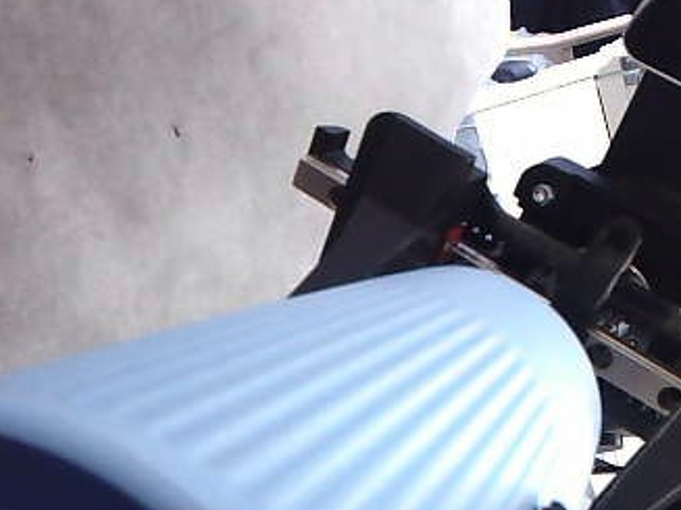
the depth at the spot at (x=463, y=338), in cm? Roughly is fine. 12
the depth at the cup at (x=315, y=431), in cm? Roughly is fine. 8
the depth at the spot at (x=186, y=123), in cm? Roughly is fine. 41
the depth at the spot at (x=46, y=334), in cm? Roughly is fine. 32
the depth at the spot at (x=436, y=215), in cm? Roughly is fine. 20
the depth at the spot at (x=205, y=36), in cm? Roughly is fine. 43
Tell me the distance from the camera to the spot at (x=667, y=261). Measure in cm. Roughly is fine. 22
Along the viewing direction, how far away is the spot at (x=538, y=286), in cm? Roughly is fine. 22
